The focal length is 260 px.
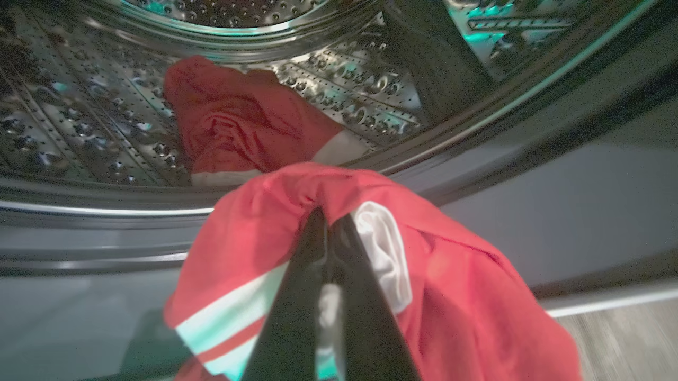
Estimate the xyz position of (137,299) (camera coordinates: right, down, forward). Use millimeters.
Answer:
(-94, 56, 120)

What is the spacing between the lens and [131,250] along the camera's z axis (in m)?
0.13

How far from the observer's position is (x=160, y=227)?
146mm

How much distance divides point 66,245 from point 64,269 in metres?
0.01

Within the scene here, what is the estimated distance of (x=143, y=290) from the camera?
12.3cm

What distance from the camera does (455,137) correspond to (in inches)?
6.12

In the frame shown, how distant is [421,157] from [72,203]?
0.20 meters

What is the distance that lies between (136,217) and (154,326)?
0.198ft

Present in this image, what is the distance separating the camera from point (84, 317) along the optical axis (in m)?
0.10

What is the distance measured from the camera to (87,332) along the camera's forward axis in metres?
0.10

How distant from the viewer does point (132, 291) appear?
0.12 m

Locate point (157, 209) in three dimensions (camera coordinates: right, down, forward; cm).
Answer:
(-10.6, 1.6, 15.2)

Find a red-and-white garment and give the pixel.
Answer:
(455, 301)

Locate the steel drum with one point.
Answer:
(79,127)

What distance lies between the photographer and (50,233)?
0.370ft
